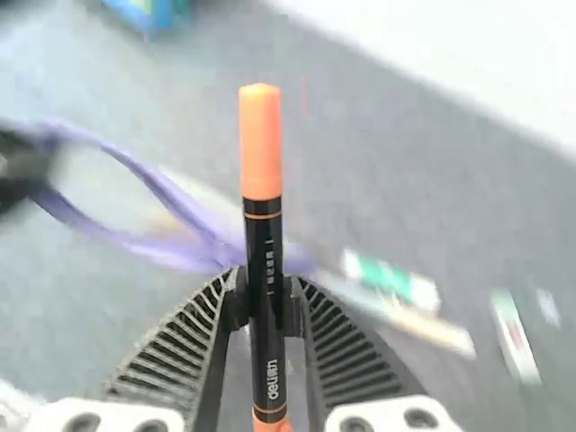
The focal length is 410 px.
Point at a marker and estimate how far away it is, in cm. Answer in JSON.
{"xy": [261, 148], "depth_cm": 10.6}
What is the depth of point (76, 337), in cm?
36.0
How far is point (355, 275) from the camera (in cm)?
37.5
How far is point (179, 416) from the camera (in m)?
0.075
